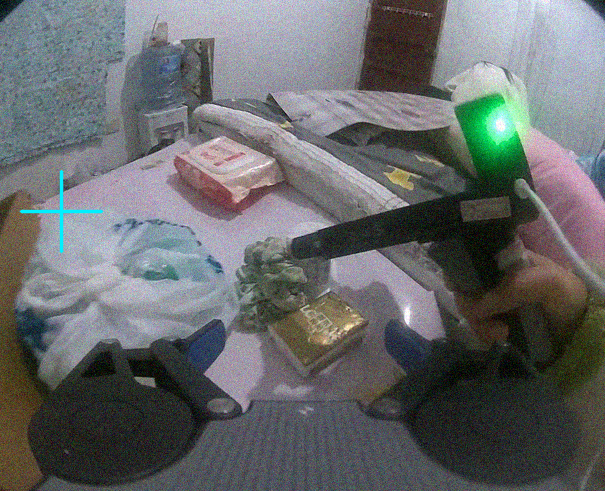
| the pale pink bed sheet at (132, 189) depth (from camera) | 44.0 cm |
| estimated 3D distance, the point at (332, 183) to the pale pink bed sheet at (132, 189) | 36.0 cm |
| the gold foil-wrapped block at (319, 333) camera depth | 23.3 cm |
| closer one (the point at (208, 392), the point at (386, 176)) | the point at (208, 392) |
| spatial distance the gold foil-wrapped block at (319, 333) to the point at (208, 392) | 17.3 cm |
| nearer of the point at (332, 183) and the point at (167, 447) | the point at (167, 447) |
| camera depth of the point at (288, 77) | 199.7 cm |
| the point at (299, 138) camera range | 43.5 cm |
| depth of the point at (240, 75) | 170.2 cm |
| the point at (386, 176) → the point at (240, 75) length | 185.3 cm |
